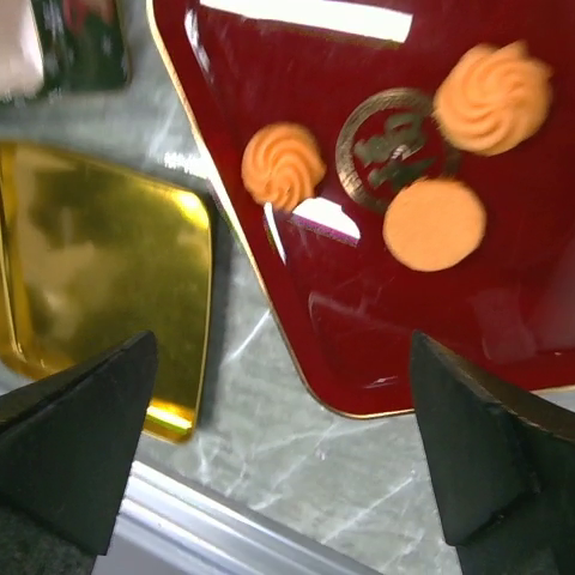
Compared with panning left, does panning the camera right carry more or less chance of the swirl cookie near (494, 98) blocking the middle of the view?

more

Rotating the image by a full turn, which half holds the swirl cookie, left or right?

right

